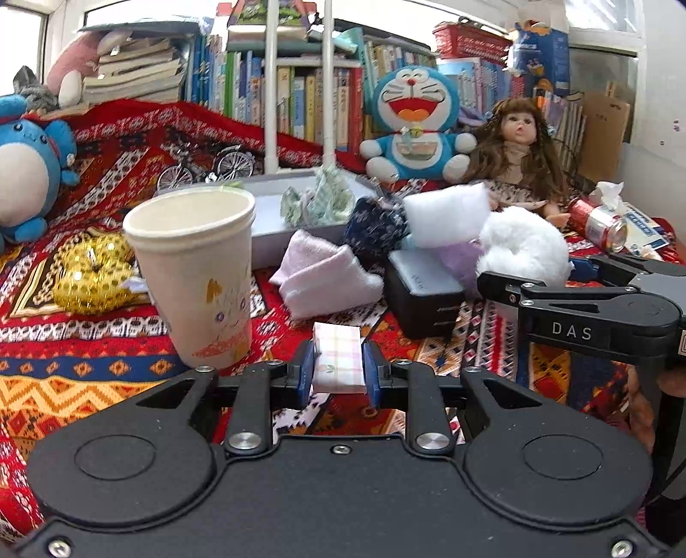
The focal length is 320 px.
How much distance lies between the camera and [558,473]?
0.135 ft

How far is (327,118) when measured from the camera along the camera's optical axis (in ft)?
1.809

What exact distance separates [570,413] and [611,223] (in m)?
0.484

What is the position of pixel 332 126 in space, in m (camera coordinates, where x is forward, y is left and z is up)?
(0.559, 0.015, 0.271)

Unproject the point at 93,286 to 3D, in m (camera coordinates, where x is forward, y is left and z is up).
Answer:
(0.195, 0.194, -0.012)

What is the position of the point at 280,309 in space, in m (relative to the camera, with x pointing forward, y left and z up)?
(0.242, 0.046, -0.029)

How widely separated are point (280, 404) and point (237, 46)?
0.623 metres

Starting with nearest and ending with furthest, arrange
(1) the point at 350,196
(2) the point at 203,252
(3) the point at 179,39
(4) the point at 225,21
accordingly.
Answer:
(2) the point at 203,252 < (1) the point at 350,196 < (3) the point at 179,39 < (4) the point at 225,21

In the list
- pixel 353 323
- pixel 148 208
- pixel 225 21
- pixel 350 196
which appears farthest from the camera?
pixel 225 21

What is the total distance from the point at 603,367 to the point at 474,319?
124mm

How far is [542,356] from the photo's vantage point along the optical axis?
0.200 metres

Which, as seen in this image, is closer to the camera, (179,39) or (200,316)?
(200,316)

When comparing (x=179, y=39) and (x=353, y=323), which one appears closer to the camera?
(x=353, y=323)

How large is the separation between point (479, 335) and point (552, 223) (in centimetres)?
34.8

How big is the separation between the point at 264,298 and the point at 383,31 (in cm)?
68.5

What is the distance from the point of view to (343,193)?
355 mm

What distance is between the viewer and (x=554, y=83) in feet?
2.100

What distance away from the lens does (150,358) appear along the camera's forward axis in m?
0.183

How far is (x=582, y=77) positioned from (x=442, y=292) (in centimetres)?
106.6

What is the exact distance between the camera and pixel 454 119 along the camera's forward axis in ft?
1.776

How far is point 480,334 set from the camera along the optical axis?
224 millimetres

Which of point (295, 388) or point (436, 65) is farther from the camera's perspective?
point (436, 65)

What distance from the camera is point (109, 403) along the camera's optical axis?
14.4 cm
